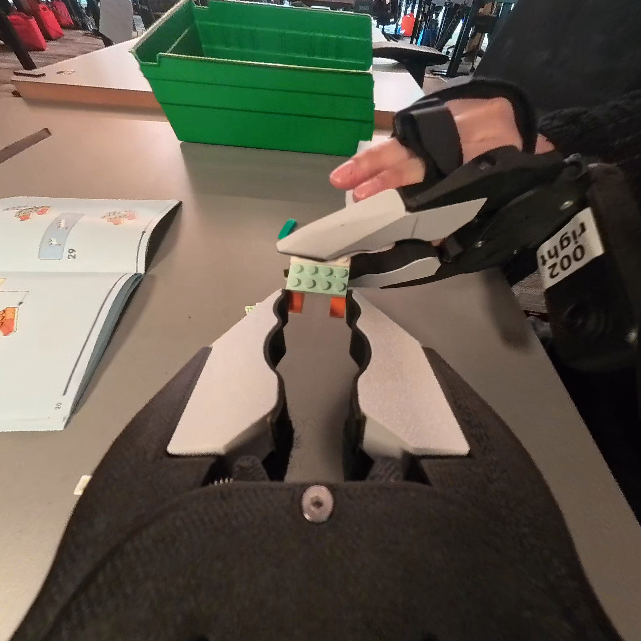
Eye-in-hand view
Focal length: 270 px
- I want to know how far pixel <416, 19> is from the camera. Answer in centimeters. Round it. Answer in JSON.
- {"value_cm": 363}
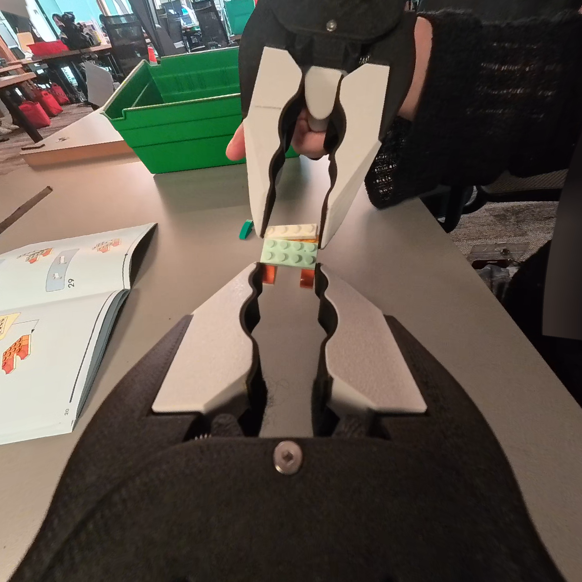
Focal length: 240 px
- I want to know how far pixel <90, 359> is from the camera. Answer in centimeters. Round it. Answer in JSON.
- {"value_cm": 19}
